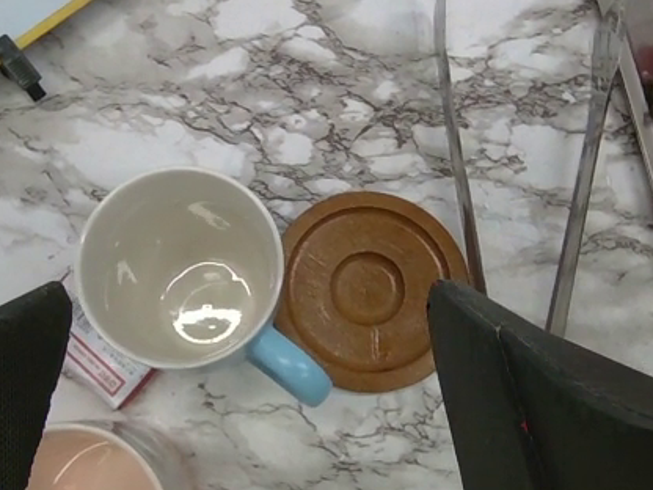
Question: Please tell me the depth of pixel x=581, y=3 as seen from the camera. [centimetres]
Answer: It's roughly 40.3 cm from the lens.

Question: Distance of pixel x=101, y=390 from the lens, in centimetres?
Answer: That's 30.8 cm.

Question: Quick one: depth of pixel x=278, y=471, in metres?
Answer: The camera is 0.318 m from pixel x=278, y=471.

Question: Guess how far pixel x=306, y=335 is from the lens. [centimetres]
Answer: It's roughly 32.6 cm from the lens.

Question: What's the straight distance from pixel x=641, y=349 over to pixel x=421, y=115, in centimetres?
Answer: 17.8 cm or so.

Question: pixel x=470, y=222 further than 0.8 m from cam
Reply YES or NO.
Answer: NO

